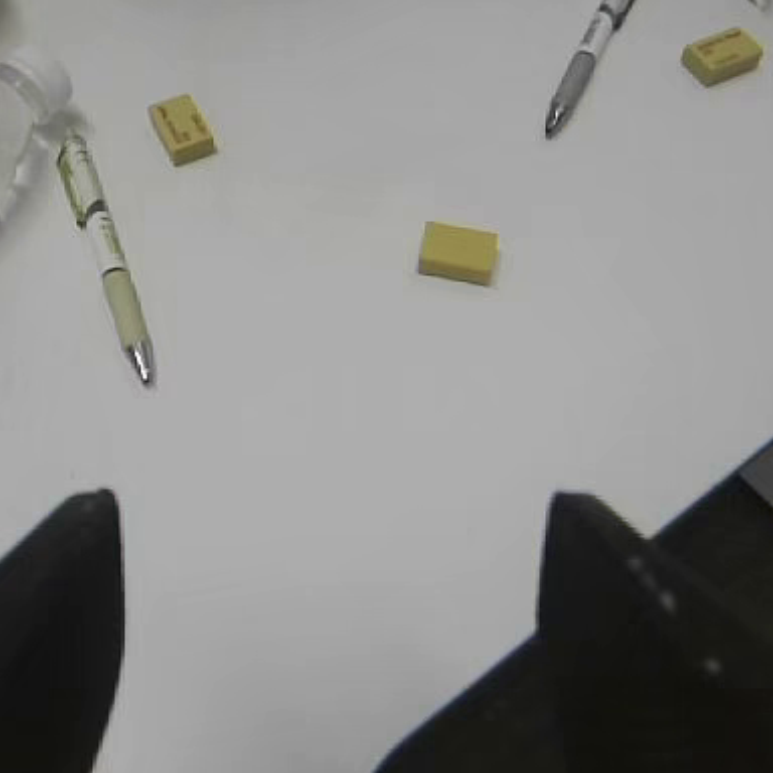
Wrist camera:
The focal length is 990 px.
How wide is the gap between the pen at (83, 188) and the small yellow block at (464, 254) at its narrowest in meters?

0.116

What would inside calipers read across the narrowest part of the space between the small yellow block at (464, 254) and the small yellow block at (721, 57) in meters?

0.151

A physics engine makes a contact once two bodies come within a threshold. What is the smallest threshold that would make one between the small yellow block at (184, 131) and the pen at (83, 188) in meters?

0.032

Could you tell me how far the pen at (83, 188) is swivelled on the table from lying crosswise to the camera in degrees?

67

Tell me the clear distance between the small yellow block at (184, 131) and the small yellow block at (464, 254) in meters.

0.107

